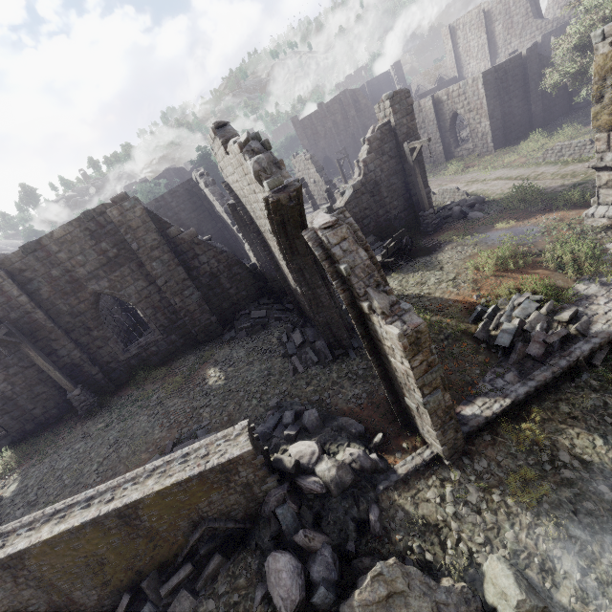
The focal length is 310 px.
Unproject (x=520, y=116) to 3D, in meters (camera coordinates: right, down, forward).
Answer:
(17.81, -15.75, 25.39)

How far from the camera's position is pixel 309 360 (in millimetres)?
10594

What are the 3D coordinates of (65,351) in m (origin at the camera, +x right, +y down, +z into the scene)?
(-10.32, 1.95, 13.12)

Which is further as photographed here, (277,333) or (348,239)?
(277,333)

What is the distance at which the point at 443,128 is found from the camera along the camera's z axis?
28047mm

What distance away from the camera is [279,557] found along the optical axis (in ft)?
19.8

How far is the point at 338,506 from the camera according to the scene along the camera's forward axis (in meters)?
6.65

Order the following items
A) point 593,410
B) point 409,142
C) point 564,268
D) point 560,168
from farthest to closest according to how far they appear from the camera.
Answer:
point 560,168
point 409,142
point 564,268
point 593,410

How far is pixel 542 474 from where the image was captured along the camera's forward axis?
20.7 feet

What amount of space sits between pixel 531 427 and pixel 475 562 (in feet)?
9.91

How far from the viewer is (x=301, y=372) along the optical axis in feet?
33.8

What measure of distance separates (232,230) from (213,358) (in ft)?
32.4

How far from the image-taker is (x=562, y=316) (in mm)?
8367

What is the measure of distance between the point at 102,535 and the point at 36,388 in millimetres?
10907

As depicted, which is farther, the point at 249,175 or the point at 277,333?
the point at 277,333

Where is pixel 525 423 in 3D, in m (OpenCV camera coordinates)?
(5.07, 2.71, 7.07)

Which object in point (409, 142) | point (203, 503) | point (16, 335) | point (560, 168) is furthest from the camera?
point (560, 168)

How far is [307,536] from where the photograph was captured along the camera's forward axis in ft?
19.8

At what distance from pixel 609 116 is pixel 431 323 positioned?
27.0 feet

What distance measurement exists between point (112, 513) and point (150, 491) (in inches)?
29.0

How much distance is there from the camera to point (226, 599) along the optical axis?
20.2 feet

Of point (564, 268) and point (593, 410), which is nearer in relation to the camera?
point (593, 410)

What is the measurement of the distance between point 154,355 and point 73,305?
396cm
